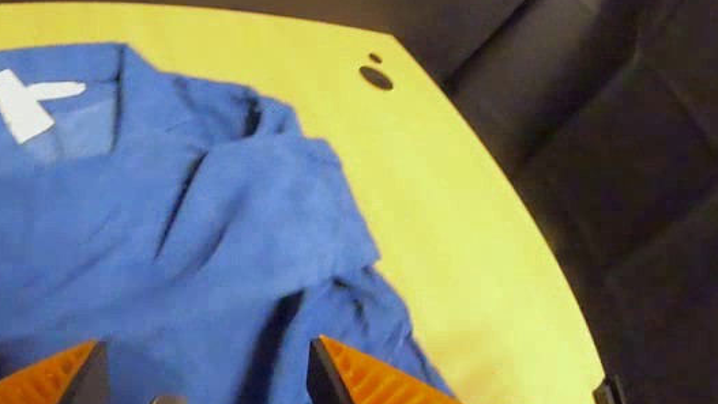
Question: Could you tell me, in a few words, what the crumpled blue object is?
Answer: A piece of clothing

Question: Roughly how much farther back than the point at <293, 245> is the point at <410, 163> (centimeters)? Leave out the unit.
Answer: 20

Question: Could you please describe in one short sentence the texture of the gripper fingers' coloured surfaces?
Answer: They have a ridged texture with fine parallel lines.

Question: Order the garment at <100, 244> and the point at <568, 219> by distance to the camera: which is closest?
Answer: garment at <100, 244>

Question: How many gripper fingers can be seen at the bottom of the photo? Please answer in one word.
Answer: Two

